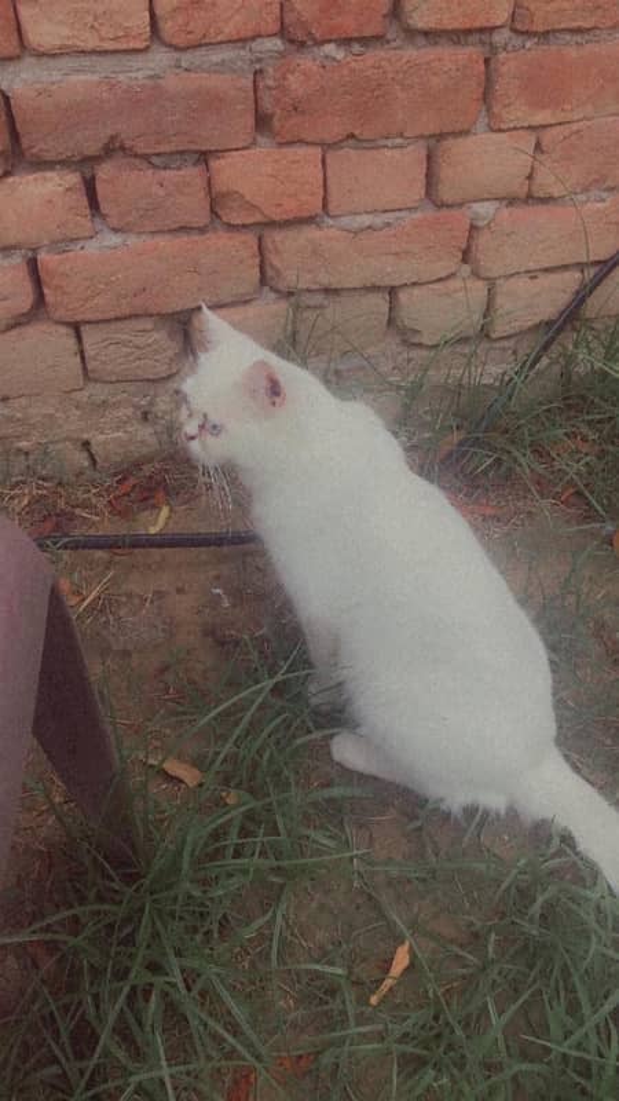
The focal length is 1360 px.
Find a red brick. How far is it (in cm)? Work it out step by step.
Pixel: (135, 114)
Endpoints: (17, 123), (253, 109)
Size in the image = sqrt((253 - 17)^2 + (123 - 109)^2) = 236 px
Real size: about 21.2 cm
Depth = focal length * real size / size in the image = 1360 * 21.2 / 236 = 122.2 cm
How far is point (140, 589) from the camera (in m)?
1.327
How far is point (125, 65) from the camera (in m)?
1.193
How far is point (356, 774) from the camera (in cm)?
115.5
